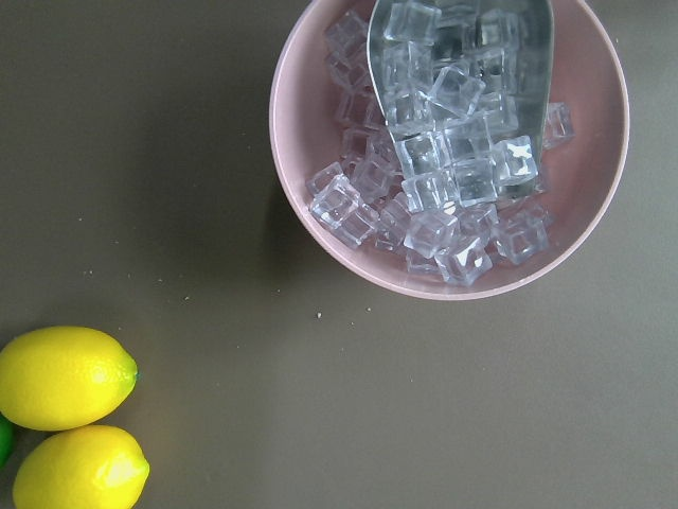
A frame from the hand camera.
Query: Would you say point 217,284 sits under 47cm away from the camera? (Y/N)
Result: Y.
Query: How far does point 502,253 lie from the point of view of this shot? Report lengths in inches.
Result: Estimated at 11.3in.
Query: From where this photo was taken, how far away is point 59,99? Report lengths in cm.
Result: Roughly 36.0cm.
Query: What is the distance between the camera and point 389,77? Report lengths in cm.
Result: 27.8cm or so.
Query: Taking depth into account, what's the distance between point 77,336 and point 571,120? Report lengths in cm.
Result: Somewhere around 34.5cm.
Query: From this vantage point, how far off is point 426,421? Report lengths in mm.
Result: It's 363mm away.
